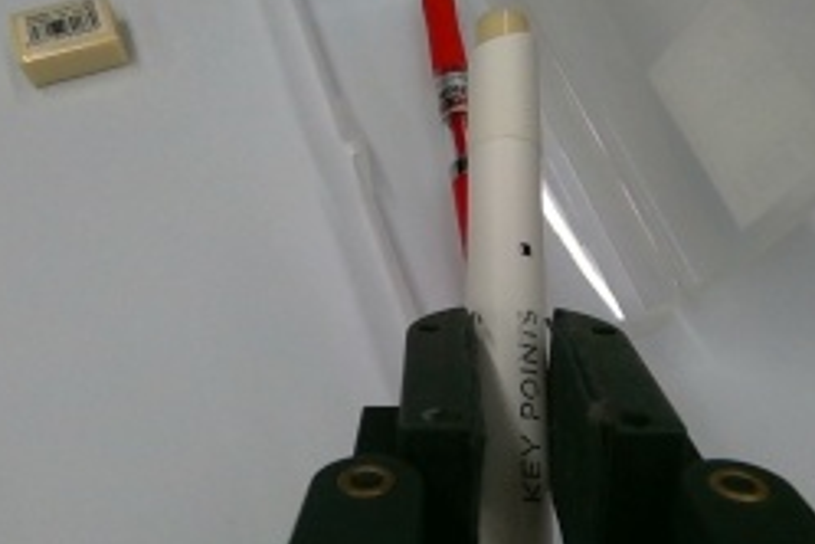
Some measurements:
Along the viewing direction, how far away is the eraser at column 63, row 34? The eraser at column 63, row 34 sits about 23.3 centimeters away.
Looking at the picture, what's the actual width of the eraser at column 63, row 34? Somewhere near 3.2 centimeters.
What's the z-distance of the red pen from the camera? Its depth is about 24.3 centimeters.
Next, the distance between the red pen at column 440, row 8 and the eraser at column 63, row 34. Around 12.5 centimeters.
